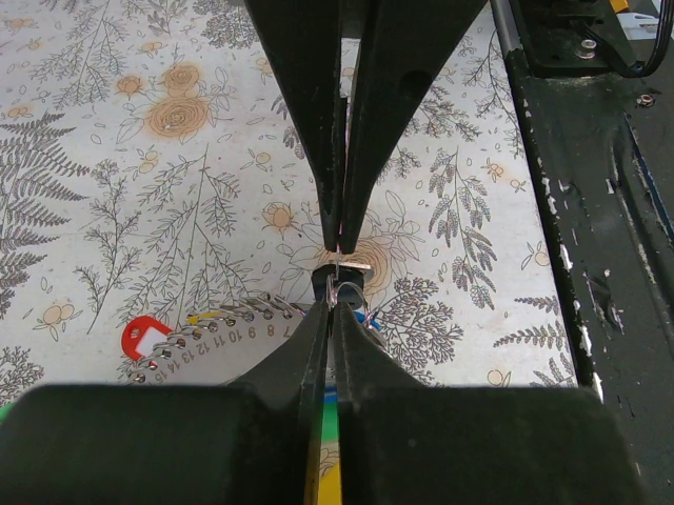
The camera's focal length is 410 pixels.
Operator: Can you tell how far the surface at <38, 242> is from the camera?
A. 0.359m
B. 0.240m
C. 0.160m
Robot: B
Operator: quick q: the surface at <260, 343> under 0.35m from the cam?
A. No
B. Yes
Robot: B
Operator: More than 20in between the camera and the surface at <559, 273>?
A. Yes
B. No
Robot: B
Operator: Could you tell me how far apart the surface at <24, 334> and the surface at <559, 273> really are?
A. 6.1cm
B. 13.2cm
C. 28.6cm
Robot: C
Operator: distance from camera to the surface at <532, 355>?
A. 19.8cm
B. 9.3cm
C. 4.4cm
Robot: A
